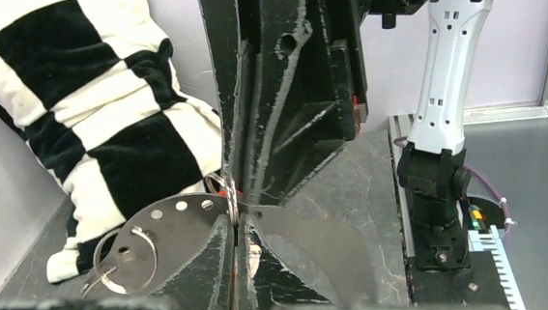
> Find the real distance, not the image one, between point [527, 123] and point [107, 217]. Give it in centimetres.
78.8 centimetres.
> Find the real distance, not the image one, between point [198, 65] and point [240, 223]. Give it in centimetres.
80.7 centimetres.
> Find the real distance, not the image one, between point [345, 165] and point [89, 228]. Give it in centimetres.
48.7 centimetres.
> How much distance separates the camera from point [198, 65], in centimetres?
89.6 centimetres.
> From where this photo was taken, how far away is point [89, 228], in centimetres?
70.1 centimetres.
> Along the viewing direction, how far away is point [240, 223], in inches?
5.3 inches.
